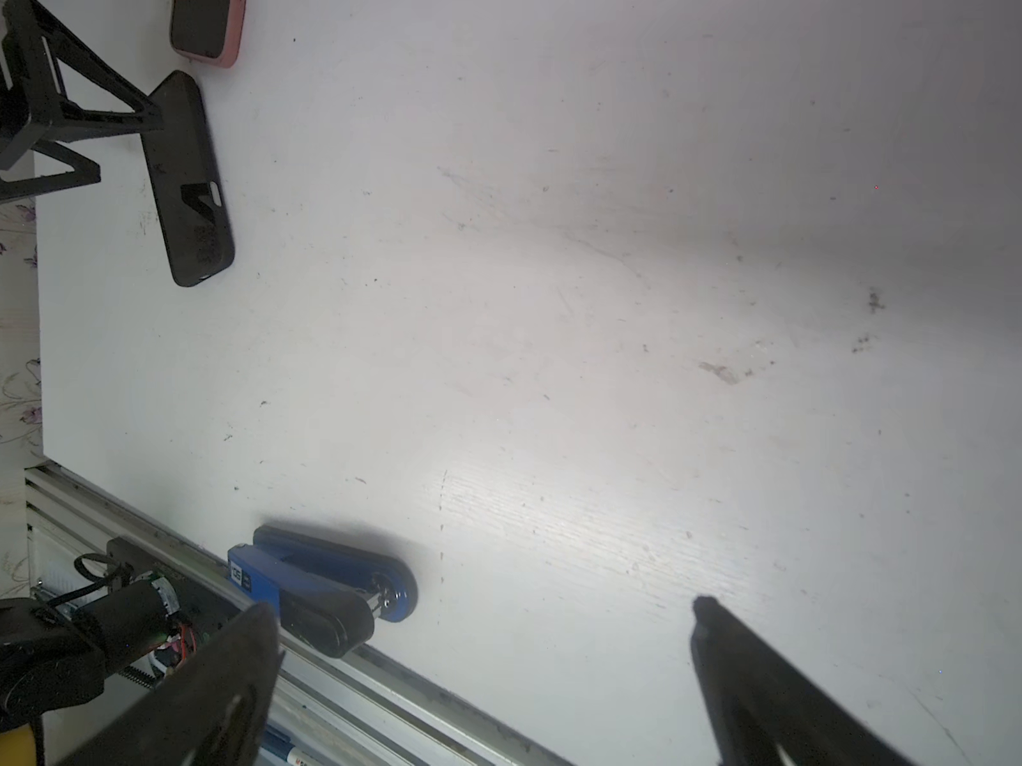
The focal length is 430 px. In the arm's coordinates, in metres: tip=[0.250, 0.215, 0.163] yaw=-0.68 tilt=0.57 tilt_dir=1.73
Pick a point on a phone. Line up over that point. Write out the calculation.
Phone: pixel (202, 46)
Spot straight below the gripper: (602, 454)
Error right in the picture ≈ -0.309 m
Error up in the picture ≈ 0.267 m
Picture right, in the arm's axes = (cos(yaw), sin(yaw)) = (cos(-0.68), sin(-0.68)) = (0.778, -0.629)
Picture up, in the arm's axes = (-sin(yaw), cos(yaw)) = (0.629, 0.778)
Move = error right × picture right + error up × picture up = -0.309 × (0.778, -0.629) + 0.267 × (0.629, 0.778) = (-0.072, 0.402) m
Goal = tip + move = (0.250, 0.215) + (-0.072, 0.402) = (0.178, 0.617) m
Length of the move = √((-0.072)² + 0.402²) = 0.408 m
Lined up to begin with (within 0.02 m)? 0.408 ≥ 0.02, so no
